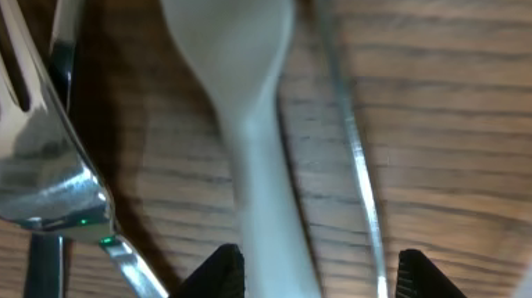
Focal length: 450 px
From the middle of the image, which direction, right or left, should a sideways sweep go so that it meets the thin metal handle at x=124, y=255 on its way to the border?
Left
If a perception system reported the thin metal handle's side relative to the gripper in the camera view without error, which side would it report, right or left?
Left
